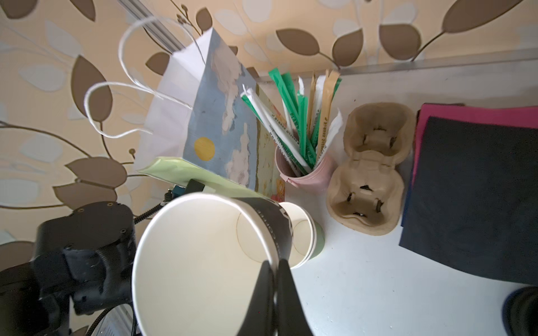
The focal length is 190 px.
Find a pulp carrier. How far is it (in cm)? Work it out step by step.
Position in the image: (370, 174)
Endpoints: (359, 231), (381, 102)
Span in the image = sqrt((381 - 359)^2 + (231 - 102)^2) = 131 px
Real span ≈ 21.5 cm
Distance = focal length * real span / span in the image = 190 * 21.5 / 131 = 31.2 cm
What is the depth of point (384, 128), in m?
0.352
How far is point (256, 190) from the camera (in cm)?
34.5
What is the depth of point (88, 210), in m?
0.191
